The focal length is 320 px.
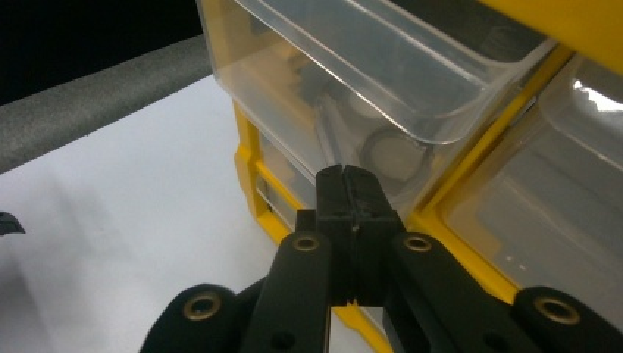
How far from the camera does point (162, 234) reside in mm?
338

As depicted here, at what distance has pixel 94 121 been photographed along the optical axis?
1291 millimetres

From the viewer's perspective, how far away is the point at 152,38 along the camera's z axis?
4.464 feet

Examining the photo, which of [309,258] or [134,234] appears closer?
[309,258]

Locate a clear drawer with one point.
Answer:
(353,66)

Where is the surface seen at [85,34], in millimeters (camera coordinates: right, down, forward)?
(-845, -530, 1189)

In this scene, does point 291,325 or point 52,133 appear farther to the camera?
point 52,133

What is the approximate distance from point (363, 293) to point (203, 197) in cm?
31.3

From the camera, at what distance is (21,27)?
105.4 centimetres

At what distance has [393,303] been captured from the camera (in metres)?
0.074

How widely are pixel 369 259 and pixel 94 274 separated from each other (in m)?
0.335

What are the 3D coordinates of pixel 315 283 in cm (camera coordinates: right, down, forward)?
(0.1, 2.1, 6.1)

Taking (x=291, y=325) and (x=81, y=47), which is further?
(x=81, y=47)

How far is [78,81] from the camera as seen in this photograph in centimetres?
137.7

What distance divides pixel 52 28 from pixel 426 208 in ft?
4.816

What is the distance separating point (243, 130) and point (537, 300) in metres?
0.196

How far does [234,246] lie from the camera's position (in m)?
0.336

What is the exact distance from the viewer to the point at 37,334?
0.284 m
